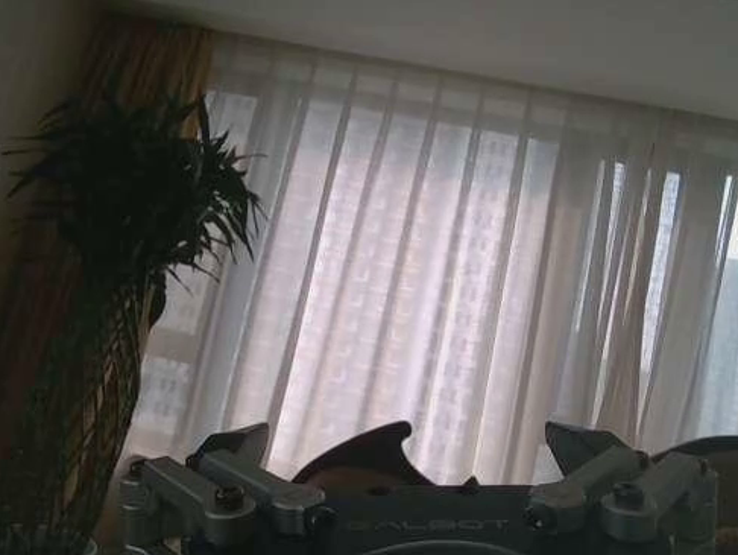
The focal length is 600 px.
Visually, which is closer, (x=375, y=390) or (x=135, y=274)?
(x=135, y=274)

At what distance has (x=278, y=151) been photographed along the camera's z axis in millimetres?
2603

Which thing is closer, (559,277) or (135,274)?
(135,274)

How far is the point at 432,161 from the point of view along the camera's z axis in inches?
99.75

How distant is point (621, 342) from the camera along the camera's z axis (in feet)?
7.638

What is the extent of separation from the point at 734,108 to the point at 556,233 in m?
0.778

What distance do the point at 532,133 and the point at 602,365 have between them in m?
1.000

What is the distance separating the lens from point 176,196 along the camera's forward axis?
1741 mm

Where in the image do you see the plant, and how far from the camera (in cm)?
(116, 303), 178.5 cm

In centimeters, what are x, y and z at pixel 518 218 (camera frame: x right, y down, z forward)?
(61.7, -24.3, 246.1)

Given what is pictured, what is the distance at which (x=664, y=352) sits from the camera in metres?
2.336

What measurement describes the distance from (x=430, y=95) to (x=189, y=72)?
3.370ft

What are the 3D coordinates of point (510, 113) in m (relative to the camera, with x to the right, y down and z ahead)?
(0.603, -0.694, 2.543)

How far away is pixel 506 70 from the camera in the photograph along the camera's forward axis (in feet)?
7.603

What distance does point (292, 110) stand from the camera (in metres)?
2.632

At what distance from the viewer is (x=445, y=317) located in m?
2.412

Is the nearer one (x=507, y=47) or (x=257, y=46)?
(x=507, y=47)

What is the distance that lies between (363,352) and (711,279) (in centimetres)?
143.3
